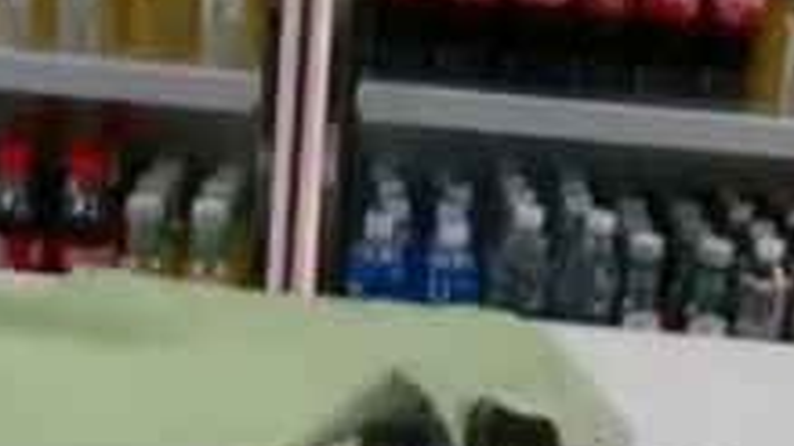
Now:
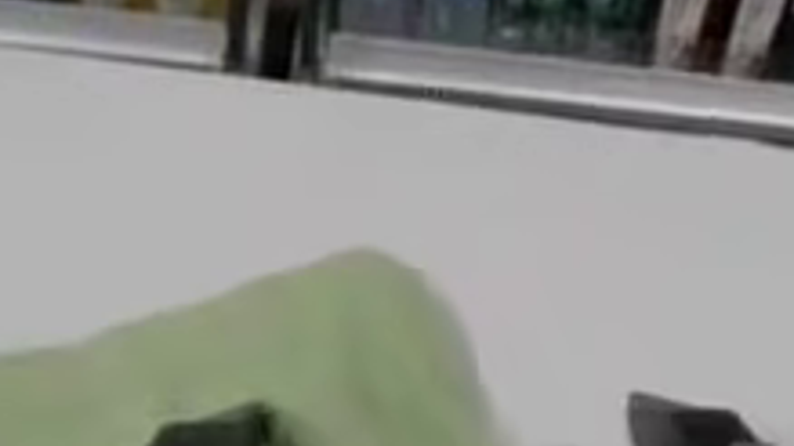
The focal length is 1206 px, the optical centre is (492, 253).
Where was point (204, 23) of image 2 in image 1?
hidden
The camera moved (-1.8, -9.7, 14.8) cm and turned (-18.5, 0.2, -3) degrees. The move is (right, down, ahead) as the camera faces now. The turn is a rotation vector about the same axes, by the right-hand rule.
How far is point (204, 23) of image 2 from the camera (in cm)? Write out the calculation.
In image 1: hidden, so can't triangulate
Estimated depth ≈ 112.7 cm
